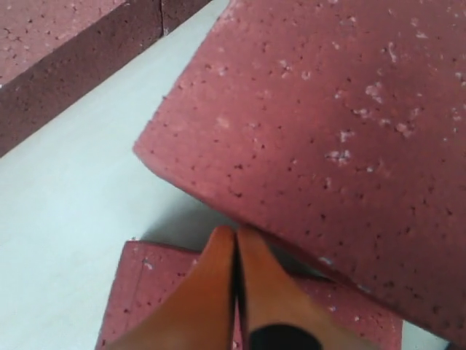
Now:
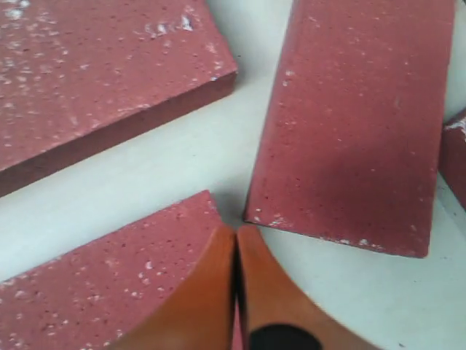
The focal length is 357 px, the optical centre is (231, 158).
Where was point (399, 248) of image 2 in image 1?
out of view
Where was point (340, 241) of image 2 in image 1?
out of view
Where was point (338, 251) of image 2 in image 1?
out of view
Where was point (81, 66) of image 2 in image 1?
out of view
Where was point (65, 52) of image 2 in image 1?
out of view
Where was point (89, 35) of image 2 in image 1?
out of view
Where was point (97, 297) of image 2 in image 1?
out of view
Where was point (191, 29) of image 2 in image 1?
out of view
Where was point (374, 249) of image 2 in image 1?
out of view
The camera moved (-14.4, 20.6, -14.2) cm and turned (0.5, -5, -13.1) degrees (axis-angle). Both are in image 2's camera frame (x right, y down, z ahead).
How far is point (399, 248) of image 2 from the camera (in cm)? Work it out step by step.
Same point in image 1: out of view, so can't triangulate
Estimated depth: about 23.5 cm
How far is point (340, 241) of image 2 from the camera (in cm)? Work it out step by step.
Same point in image 1: out of view, so can't triangulate
Estimated depth: about 23.4 cm
